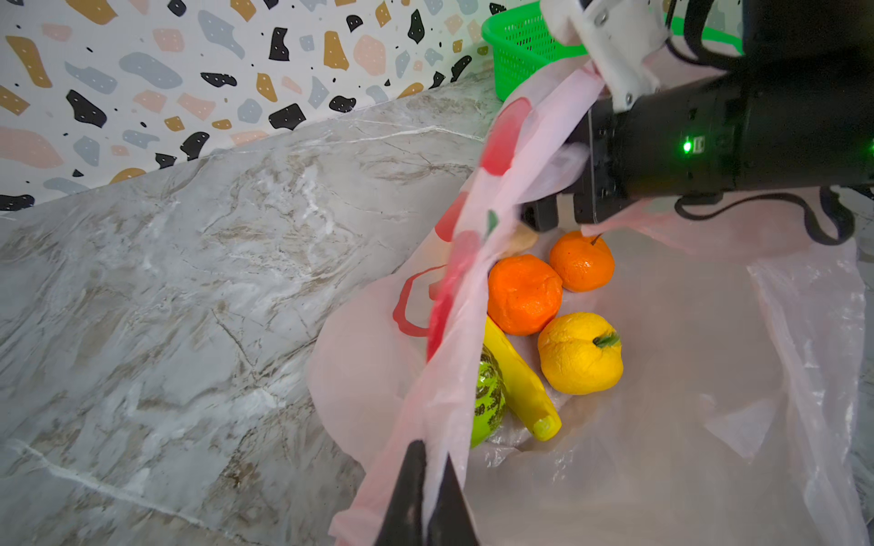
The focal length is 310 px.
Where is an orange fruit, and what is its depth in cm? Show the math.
Location: (523, 281)
Edge pixels: (525, 255), (525, 335)
Size in the image = 335 - 255 = 80 px
Actual size ~ 7.1 cm
Distance from the camera = focal length * actual size / size in the image = 310 * 7.1 / 80 = 27.5 cm
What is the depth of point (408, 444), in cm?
9.6
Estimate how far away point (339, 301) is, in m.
0.333
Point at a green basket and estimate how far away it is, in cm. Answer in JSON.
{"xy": [517, 61], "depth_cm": 44.9}
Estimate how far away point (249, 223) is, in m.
0.400
